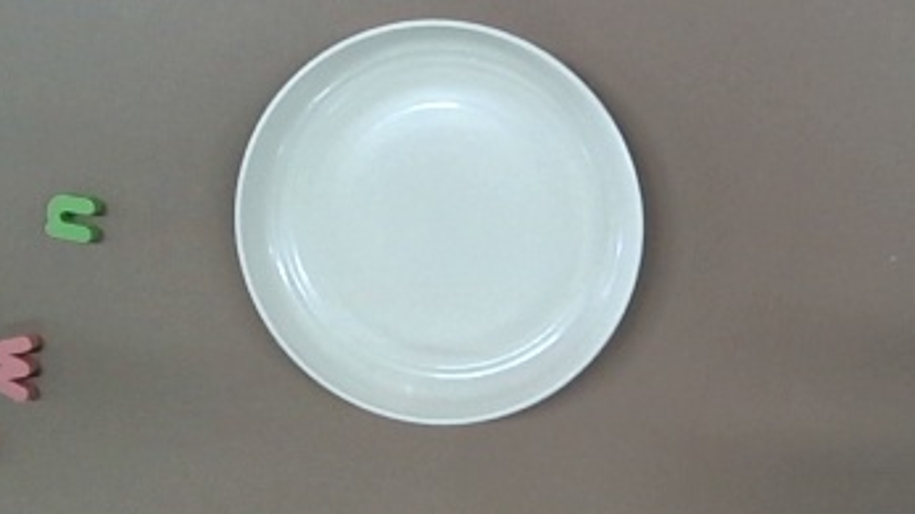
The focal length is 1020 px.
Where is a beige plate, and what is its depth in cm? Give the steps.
Location: (439, 222)
Opposite edges: (236, 224), (644, 224)
Apparent size = 644 - 236 = 408 px
Actual size: about 19.9 cm
Depth = focal length * actual size / apparent size = 1020 * 19.9 / 408 = 49.8 cm
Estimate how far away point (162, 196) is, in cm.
52.1
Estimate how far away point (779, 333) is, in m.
0.521
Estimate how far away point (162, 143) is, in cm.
51.7
